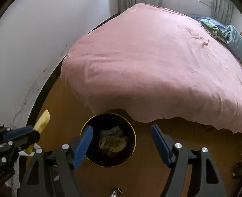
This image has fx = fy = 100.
### At what distance from the camera does point (181, 77) appear?
Options: 6.6in | 19.6in | 33.7in | 11.4in
11.4in

### When you look at this picture and think about how far things are from the camera, which would you say is nearer, point (149, 151) or point (88, 37)?
Options: point (88, 37) | point (149, 151)
point (88, 37)

### How far away does point (165, 63) sit from the point where this was shot?
Options: 22.0in | 13.4in
13.4in

### From the camera's point of view, which is nearer: point (124, 182) or point (117, 82)?
Options: point (124, 182) | point (117, 82)
point (117, 82)

